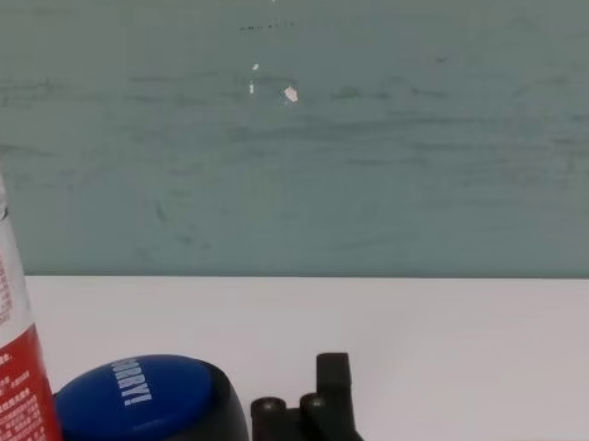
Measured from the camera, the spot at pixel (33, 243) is 22.9 inches away.
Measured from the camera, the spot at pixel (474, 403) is 13.5 inches away.
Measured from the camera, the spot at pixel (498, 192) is 18.5 inches away.
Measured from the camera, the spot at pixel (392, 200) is 19.3 inches away.
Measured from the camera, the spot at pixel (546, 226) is 18.4 inches away.
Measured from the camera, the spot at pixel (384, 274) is 20.0 inches away.
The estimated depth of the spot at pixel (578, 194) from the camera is 18.0 inches.
